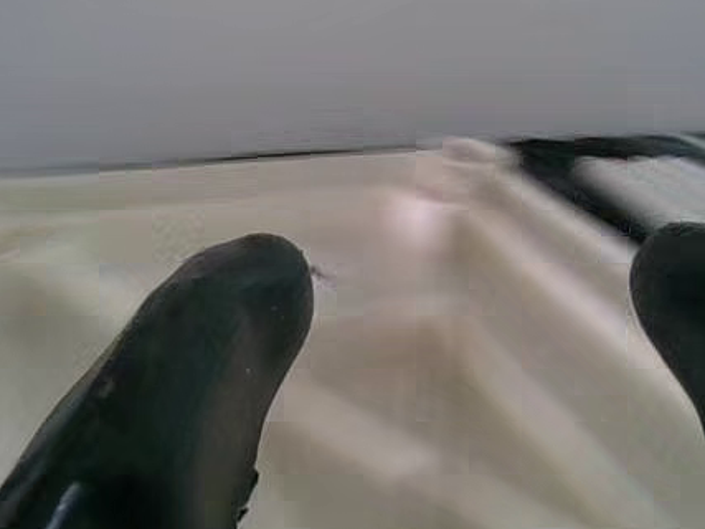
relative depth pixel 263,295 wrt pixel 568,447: -22.1 centimetres.
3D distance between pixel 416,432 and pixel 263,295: 23.8 centimetres.
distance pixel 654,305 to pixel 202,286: 6.3 centimetres.
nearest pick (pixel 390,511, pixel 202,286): Pixel 202,286.
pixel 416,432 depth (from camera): 30.9 centimetres.
